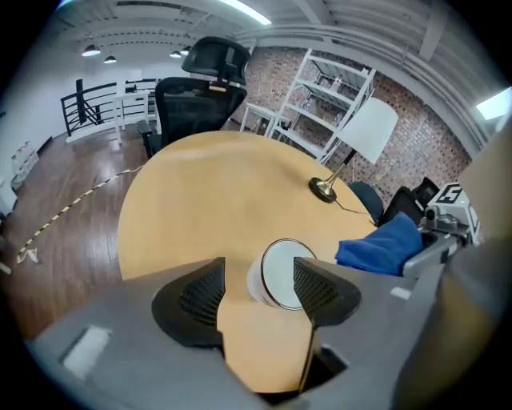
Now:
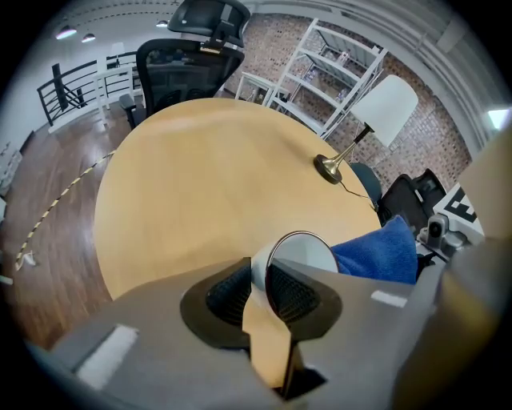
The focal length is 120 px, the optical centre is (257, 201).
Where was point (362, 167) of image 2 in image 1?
[362, 185]
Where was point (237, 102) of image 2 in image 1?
[242, 134]
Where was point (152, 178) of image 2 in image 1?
[171, 197]
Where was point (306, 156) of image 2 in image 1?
[302, 180]
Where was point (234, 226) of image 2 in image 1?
[237, 238]
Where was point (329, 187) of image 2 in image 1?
[324, 206]
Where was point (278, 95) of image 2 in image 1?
[279, 124]
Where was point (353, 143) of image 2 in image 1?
[343, 165]
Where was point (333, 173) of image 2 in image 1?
[327, 193]
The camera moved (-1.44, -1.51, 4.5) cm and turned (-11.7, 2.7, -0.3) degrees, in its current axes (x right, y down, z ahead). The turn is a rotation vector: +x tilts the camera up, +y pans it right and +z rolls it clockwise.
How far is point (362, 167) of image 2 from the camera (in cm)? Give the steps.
Same point in image 1: (362, 185)
Lens distortion: too large to triangulate
Depth by eye ≈ 84.1 cm
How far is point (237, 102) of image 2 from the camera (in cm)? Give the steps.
Same point in image 1: (242, 134)
Lens distortion: too large to triangulate
Depth by eye ≈ 45.4 cm
